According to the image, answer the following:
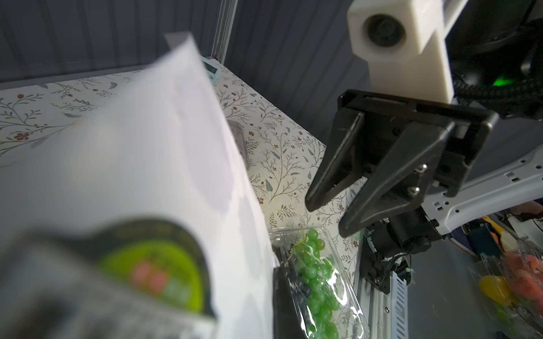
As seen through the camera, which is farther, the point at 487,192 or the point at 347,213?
the point at 487,192

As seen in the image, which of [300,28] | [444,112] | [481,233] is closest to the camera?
[444,112]

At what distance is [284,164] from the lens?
20.64 inches

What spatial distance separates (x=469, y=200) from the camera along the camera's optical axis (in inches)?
11.97

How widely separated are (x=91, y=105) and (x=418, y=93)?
528 mm

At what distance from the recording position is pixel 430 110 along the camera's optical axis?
12.6 cm

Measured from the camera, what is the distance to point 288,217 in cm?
42.2

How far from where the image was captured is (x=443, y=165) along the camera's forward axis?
0.420 feet

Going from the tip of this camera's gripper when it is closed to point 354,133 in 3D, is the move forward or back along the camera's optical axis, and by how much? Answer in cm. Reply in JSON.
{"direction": "forward", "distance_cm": 4.9}

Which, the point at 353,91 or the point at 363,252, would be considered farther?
the point at 363,252

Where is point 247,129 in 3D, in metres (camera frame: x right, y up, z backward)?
(-0.068, 0.106, -0.550)

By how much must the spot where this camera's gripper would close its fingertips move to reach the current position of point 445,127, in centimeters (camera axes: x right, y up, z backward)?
(10.5, 7.4, -1.9)

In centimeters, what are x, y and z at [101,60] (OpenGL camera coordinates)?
(-41.5, 24.9, -46.5)

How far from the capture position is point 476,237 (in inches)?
25.92

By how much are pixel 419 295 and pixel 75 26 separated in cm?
93.4

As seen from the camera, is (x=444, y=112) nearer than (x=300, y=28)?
Yes

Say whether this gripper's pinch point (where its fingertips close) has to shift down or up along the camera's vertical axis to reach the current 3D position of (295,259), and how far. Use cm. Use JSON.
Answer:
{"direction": "down", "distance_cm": 9.5}

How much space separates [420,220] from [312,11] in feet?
1.96

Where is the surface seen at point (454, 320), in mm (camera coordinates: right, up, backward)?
(426, -331, -442)

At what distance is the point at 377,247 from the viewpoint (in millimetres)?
443

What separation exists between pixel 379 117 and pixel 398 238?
36.7 centimetres

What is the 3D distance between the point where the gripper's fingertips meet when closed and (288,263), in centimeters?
25.1

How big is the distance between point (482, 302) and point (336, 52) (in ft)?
2.56

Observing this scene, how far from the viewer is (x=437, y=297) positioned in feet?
1.53

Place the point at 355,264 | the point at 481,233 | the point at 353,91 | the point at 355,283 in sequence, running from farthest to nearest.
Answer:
the point at 481,233
the point at 355,264
the point at 355,283
the point at 353,91

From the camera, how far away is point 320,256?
0.34 meters

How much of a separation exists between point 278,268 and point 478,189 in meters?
0.39
